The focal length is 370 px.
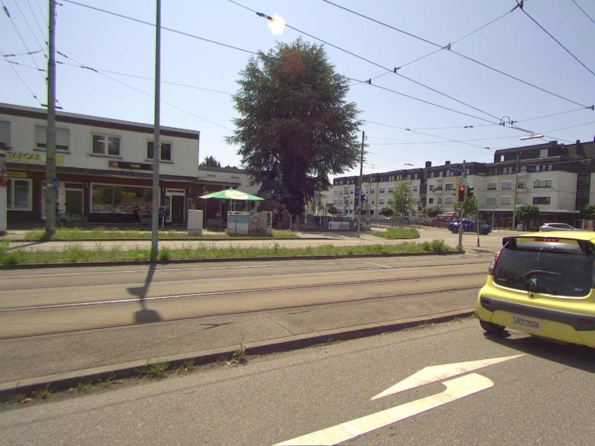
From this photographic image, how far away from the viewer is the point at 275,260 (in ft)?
36.9

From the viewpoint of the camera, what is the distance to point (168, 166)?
87.6ft

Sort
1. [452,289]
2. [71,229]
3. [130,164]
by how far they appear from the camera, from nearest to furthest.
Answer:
1. [452,289]
2. [71,229]
3. [130,164]

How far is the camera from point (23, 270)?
27.2 ft

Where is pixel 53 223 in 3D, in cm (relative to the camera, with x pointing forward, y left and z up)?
(2188, 1402, -6)

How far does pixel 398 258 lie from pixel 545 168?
63.6 metres

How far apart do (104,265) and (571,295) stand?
9374 millimetres

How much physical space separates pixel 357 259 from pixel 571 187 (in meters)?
69.2

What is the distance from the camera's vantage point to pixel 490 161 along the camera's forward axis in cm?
7112

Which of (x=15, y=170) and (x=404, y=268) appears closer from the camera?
(x=404, y=268)

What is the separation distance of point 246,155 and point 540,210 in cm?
5272

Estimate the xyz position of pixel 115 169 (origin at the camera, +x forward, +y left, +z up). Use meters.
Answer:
(25.13, 12.10, 3.41)

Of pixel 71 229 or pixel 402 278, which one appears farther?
pixel 71 229

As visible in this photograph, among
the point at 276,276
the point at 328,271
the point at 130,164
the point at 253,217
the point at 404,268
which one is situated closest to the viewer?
the point at 276,276

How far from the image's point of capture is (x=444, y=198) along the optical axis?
248ft

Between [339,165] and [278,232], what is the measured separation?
16871mm

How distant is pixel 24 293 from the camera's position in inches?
249

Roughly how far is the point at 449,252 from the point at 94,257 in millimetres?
12984

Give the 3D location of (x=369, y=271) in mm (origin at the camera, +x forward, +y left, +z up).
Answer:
(9670, -1914, -1247)

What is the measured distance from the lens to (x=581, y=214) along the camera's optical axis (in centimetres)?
5731

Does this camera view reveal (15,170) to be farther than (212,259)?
Yes

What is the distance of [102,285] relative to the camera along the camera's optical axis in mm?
7026

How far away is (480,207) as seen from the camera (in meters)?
70.8
